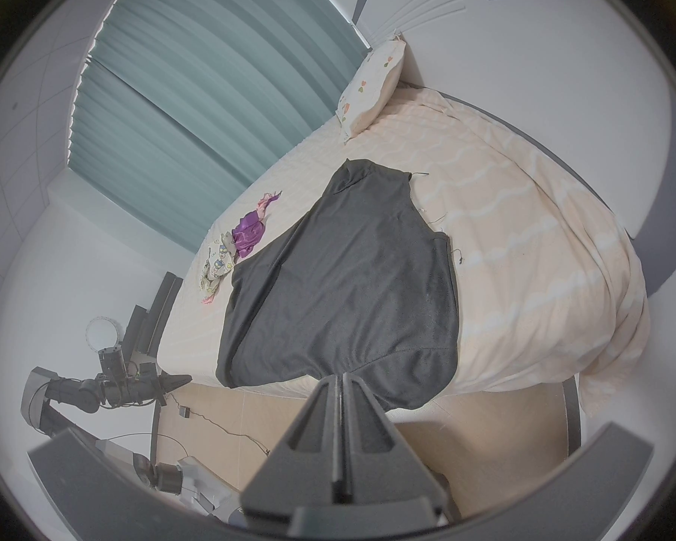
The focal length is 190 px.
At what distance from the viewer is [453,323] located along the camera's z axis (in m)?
0.186

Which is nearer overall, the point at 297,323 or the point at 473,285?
the point at 473,285

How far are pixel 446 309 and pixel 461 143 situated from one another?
0.352 m

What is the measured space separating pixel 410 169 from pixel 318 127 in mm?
1455

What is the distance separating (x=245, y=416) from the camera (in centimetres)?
85.1

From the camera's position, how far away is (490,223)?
21.3cm

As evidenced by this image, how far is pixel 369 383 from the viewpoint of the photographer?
0.233 m

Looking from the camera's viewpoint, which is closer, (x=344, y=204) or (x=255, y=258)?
(x=344, y=204)

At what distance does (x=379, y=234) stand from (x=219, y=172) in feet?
6.529

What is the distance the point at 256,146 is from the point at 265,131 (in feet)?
0.550

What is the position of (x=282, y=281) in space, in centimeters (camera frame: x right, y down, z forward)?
(-13.0, 2.5, 44.0)

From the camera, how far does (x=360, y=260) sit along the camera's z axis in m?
0.321

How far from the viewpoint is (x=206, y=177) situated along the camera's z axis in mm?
1634

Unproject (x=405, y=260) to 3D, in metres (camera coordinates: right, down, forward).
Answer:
(0.095, -0.014, 0.268)

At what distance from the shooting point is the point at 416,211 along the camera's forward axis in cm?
29.0

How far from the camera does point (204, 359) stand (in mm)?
518

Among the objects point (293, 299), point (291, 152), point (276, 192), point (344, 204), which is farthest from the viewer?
point (291, 152)

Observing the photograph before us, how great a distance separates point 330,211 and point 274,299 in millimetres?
243

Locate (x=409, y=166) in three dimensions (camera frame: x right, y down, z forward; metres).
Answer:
(0.153, -0.224, 0.376)

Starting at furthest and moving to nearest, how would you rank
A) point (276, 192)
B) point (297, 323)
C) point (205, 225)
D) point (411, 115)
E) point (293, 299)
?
point (205, 225) → point (276, 192) → point (411, 115) → point (293, 299) → point (297, 323)

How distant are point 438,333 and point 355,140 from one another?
2.205 ft

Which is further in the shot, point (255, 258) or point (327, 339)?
point (255, 258)

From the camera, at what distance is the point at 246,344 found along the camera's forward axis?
40.5cm
